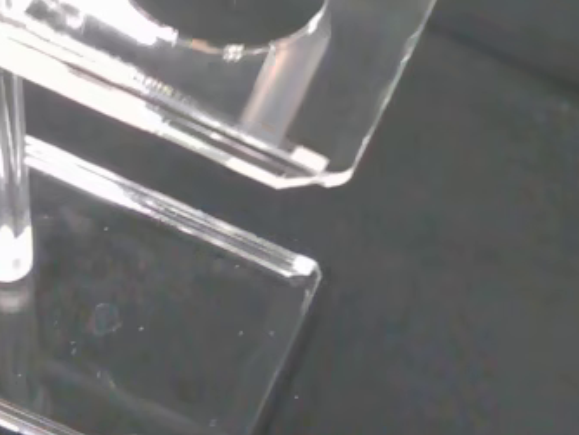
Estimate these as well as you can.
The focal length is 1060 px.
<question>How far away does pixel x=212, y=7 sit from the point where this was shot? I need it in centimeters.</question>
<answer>21 cm</answer>
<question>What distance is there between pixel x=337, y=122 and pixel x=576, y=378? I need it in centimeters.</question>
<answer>23 cm</answer>
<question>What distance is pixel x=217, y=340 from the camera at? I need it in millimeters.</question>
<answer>381 mm</answer>
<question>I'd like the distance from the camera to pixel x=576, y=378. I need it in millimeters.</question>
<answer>399 mm</answer>
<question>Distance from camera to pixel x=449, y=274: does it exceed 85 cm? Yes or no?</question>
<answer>No</answer>
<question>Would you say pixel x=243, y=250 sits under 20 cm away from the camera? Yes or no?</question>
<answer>No</answer>
